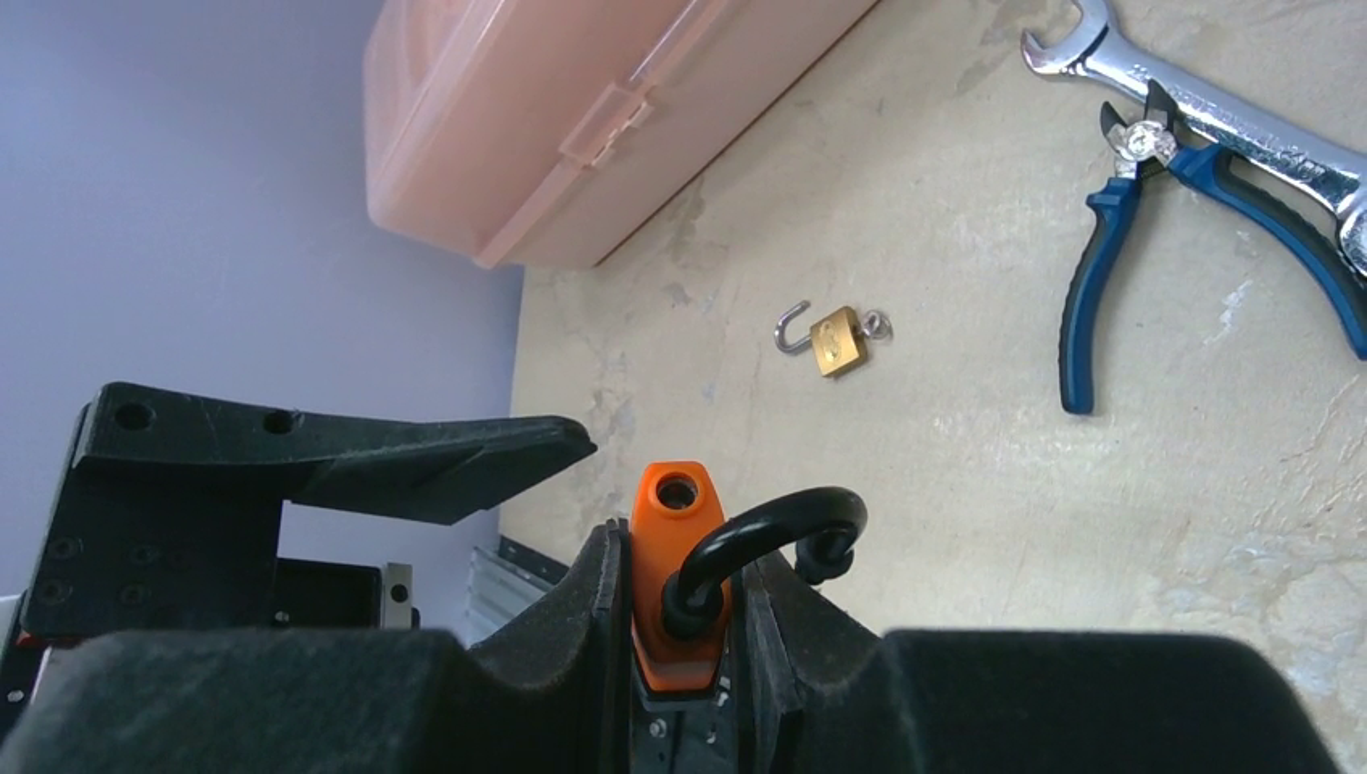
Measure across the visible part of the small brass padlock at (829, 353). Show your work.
Physical size ≈ 4.0 cm
Edges: (827, 376), (834, 314)
Size in pixels = √((834 - 827)² + (376 - 314)²) = 62 px
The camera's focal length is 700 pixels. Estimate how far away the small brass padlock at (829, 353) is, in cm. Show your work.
Distance = focal length × physical size / size in pixels = 700 × 4.0 / 62 = 45.2 cm
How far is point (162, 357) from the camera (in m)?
0.617
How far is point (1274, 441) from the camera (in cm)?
28.3
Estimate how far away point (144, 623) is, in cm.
16.7
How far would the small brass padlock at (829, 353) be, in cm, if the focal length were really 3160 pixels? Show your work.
Distance = focal length × physical size / size in pixels = 3160 × 4.0 / 62 = 203.9 cm
